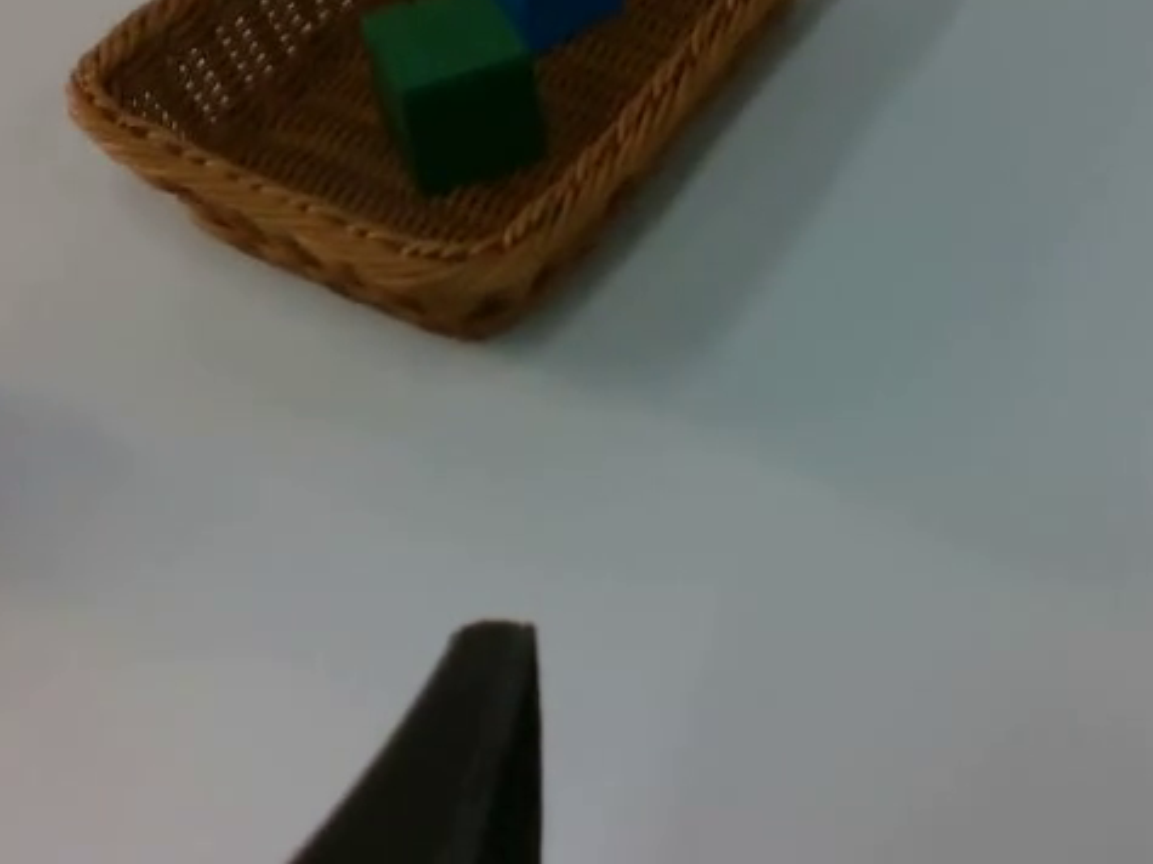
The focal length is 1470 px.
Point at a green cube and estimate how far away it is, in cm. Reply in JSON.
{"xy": [452, 64], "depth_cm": 51.5}
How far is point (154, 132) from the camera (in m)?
0.496
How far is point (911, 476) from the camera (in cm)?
46.8
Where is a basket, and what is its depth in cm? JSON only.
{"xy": [226, 93], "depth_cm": 56.7}
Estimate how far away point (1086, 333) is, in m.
0.503
